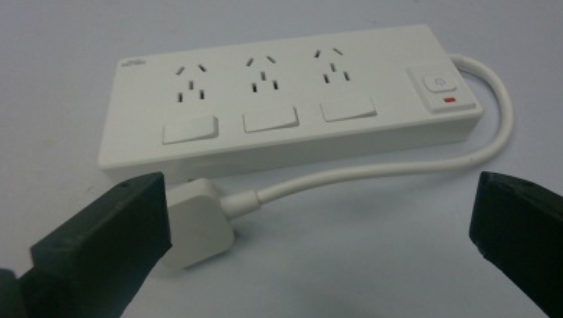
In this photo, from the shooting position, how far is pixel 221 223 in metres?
0.142

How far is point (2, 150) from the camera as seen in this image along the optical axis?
0.201 metres

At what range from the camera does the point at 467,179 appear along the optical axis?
0.178 metres

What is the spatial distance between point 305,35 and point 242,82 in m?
0.095

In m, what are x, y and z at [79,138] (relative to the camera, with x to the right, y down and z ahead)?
(-0.130, -0.013, 0.204)

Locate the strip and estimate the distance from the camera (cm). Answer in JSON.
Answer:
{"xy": [287, 98], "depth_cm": 18.4}

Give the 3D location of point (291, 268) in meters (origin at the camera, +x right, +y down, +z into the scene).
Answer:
(0.005, 0.054, 0.155)

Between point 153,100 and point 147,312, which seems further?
point 153,100

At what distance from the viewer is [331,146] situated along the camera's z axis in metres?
0.177

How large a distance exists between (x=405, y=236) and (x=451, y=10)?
0.217 meters

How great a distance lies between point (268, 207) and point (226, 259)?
0.115 ft

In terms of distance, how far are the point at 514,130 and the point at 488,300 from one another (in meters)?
0.114

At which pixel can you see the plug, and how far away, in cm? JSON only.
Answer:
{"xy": [197, 223], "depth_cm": 13.9}

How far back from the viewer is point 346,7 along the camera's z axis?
27.5cm

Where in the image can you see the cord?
[388,169]

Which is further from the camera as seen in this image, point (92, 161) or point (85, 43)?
point (85, 43)

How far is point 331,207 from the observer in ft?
0.564

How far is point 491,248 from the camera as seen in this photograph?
0.083 metres

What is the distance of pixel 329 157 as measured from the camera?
0.606ft

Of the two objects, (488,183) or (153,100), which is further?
(153,100)
